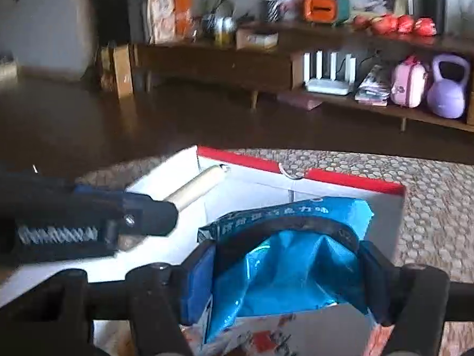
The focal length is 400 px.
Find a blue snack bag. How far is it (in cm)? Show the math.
Pixel: (297, 270)
Opposite edges: (277, 206), (294, 312)
Size in the image = √((294 - 277)² + (312 - 206)²) = 107 px
Actual size ≈ 3.5 cm
Distance = focal length × actual size / size in the image = 400 × 3.5 / 107 = 13.1 cm
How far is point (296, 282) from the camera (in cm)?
11.9
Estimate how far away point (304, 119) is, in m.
1.95
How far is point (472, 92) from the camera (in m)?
1.42
